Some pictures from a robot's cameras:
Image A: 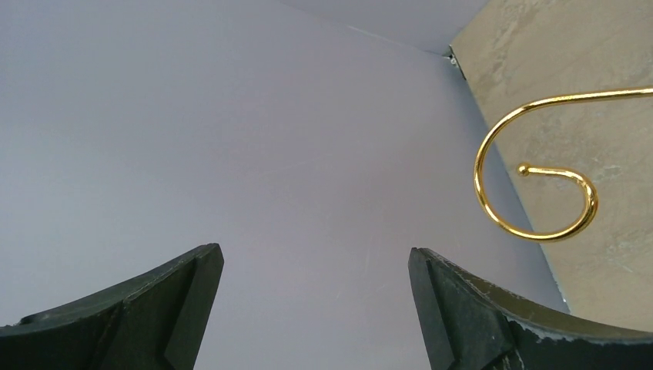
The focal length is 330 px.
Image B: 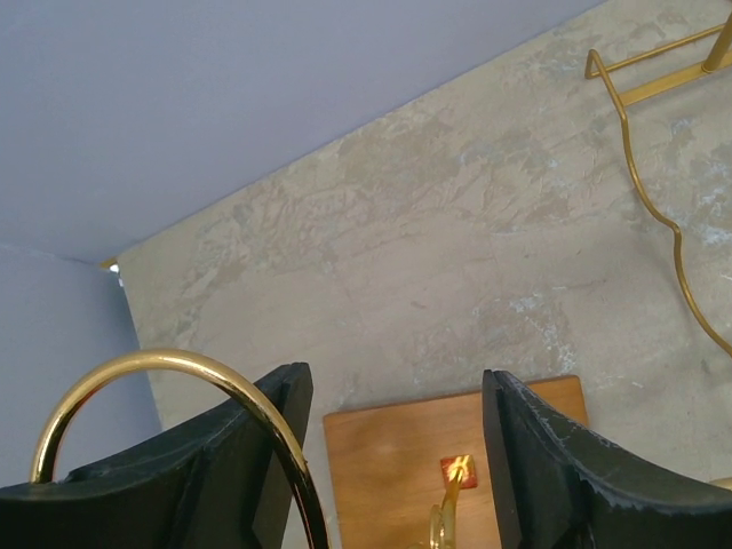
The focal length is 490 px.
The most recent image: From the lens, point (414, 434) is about 399 millimetres away.
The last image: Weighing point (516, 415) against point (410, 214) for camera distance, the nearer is point (516, 415).
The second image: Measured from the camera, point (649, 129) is 401 millimetres away.
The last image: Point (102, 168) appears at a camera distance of 427 millimetres.
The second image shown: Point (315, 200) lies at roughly 487 millimetres from the camera.
